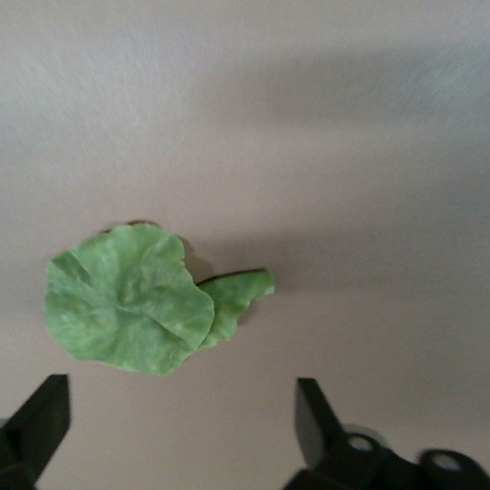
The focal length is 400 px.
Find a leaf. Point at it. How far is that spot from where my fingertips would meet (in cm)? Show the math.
Where the fingertips would meet: at (183, 399), depth ≈ 16.4 cm
Leaf: at (127, 308), depth ≈ 25.2 cm
Ahead = object depth - fingertip depth = 25.2 - 16.4 = 8.8 cm
Right of the fingertips ≈ -4.1 cm
Down from the fingertips ≈ -2.4 cm
Straight-line distance = sqrt(ahead^2 + right^2 + down^2) = sqrt(8.8^2 + (-4.1)^2 + (-2.4)^2) = 10.0 cm
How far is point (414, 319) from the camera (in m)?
0.251
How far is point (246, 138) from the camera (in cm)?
21.9
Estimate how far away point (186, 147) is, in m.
0.223
